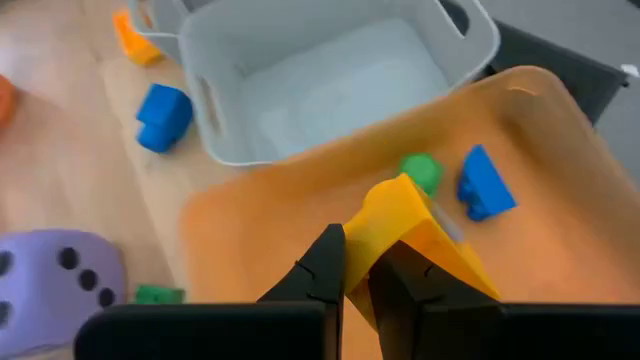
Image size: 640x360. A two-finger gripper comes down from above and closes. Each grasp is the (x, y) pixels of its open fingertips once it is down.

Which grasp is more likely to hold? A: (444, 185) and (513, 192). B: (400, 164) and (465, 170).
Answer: A

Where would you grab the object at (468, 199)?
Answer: [[444, 201], [503, 177]]

